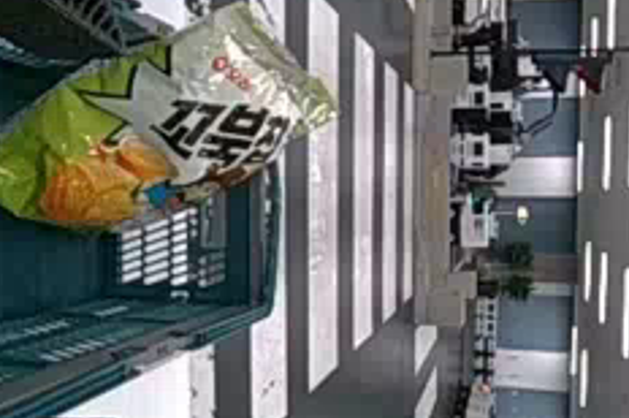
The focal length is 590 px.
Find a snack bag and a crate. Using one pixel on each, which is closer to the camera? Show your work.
Snack bag: pixel (172, 118), depth ~ 36.0 cm
Crate: pixel (28, 313), depth ~ 43.7 cm
Compare the depths: 36.0 < 43.7
Closer: snack bag
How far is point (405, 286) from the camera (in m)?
6.096
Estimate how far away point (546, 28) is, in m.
12.620
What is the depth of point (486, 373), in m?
13.836
